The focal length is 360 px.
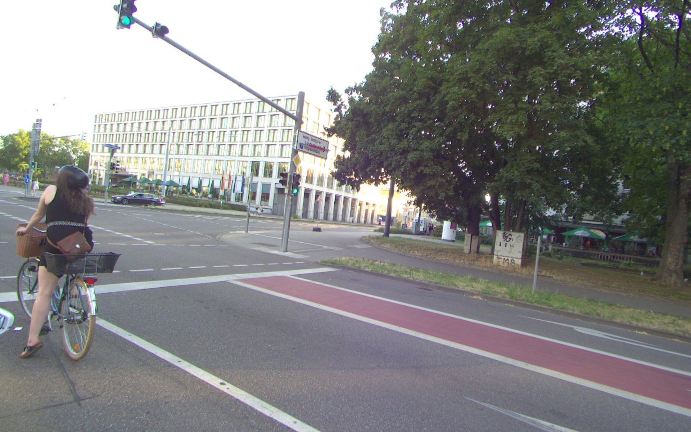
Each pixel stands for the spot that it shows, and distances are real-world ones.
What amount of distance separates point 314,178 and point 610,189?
62.3 meters

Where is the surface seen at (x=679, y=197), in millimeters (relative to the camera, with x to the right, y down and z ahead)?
(13331, -1097, 14231)

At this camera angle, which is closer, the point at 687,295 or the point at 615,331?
the point at 615,331

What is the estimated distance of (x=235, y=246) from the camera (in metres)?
15.1

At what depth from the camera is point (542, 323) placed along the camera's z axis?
7.51 meters

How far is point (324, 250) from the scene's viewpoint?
1656 centimetres

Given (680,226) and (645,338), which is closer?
(645,338)

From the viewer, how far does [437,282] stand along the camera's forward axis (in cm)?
1069

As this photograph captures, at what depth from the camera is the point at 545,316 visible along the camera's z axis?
27.5ft

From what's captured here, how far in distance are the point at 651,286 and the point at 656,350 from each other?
9.85 m

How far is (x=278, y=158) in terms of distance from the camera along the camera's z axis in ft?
230

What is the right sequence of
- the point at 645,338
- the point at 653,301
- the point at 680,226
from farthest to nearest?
the point at 680,226, the point at 653,301, the point at 645,338

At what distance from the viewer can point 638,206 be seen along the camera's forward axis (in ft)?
63.2

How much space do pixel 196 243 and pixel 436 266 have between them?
9875 millimetres

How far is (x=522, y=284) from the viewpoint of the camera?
12.7 meters

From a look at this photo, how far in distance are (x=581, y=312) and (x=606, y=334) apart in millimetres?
1573

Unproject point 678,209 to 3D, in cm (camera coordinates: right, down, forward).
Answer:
(1313, -62, 1409)

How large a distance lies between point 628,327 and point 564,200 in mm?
5850

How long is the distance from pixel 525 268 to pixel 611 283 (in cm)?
305

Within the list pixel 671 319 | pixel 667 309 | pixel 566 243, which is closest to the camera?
pixel 671 319

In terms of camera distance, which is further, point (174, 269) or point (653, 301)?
point (653, 301)

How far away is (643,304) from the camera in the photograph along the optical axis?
440 inches

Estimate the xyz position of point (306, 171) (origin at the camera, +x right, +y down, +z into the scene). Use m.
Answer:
(-8.25, -10.64, 72.53)
